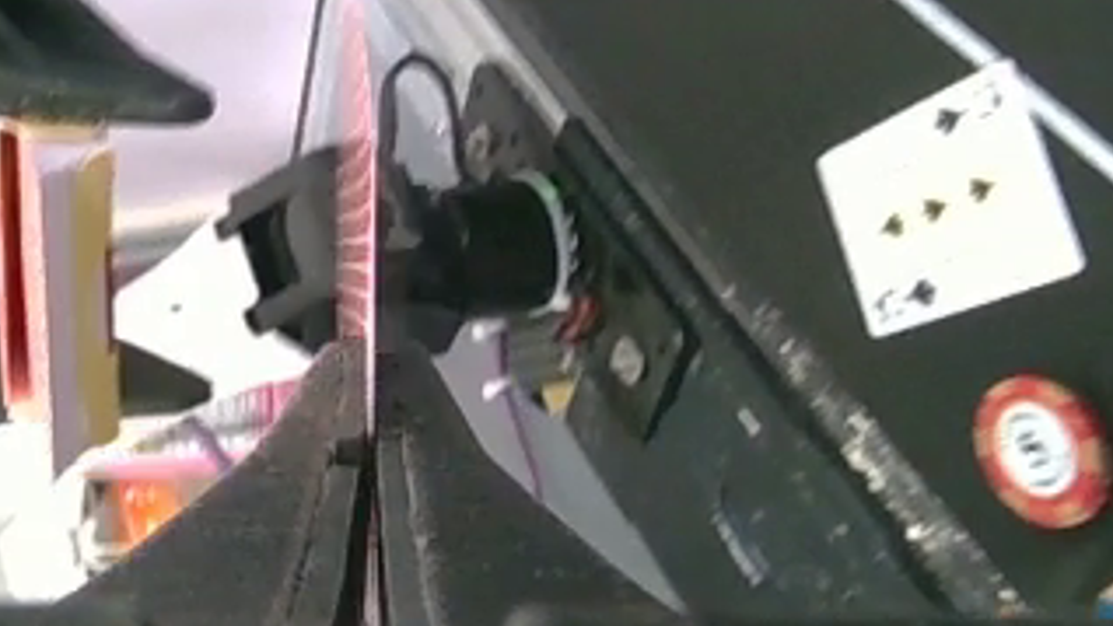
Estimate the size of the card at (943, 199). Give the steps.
True size ≈ 6.3 cm
Opposite edges: (914, 111), (979, 307)
Size in pixels = sqrt((979 - 914)^2 + (307 - 111)^2) = 206 px
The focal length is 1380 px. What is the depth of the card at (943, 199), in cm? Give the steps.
Distance = focal length * true size / size in pixels = 1380 * 6.3 / 206 = 42.2 cm
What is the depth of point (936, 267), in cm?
42.2
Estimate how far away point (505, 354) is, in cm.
69.9
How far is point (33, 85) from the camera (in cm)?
29.0
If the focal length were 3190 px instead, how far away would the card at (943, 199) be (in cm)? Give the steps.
Distance = focal length * true size / size in pixels = 3190 * 6.3 / 206 = 97.6 cm
